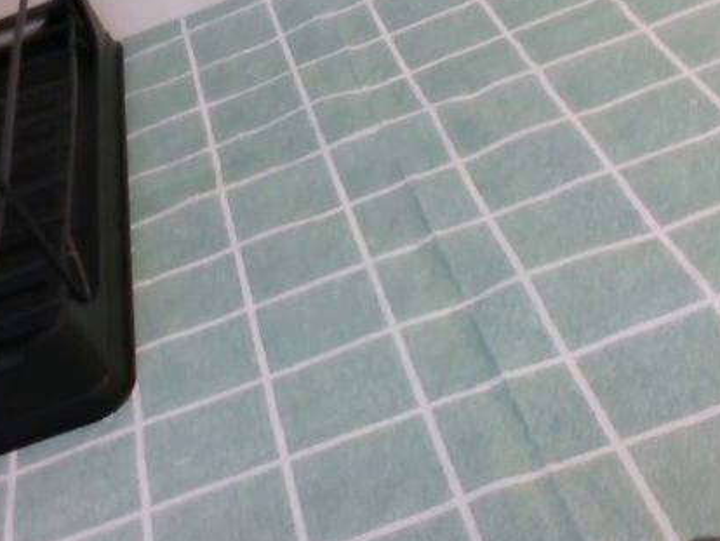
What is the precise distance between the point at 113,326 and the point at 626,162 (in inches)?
8.32

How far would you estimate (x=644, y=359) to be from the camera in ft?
1.150

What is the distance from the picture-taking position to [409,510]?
332mm

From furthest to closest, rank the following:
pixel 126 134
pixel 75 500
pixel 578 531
1. pixel 126 134
2. pixel 75 500
3. pixel 578 531

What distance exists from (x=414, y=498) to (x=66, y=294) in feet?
0.480

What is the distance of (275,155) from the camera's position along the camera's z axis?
48.9 centimetres

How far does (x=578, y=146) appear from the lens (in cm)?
43.5

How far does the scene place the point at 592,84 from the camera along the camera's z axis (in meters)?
0.463

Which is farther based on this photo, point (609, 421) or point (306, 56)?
point (306, 56)

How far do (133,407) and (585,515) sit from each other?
0.174 meters

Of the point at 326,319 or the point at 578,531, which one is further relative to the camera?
the point at 326,319

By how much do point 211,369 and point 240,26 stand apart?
25.2 cm

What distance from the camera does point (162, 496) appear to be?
0.360 metres

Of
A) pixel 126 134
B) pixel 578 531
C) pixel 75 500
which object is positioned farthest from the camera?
pixel 126 134

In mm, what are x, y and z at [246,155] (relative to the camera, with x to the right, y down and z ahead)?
(-54, -54, 495)

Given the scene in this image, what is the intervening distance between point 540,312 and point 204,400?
0.417 feet

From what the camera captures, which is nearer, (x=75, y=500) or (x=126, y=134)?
(x=75, y=500)

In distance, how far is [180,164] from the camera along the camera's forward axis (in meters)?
0.505

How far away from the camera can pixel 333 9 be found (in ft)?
1.866

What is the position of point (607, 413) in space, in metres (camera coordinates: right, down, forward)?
(0.079, 0.046, 0.339)

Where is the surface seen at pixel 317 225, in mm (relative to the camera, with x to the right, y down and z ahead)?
(-18, -19, 445)

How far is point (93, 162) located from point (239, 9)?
15.8 cm

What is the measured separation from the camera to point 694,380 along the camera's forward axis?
34.0cm
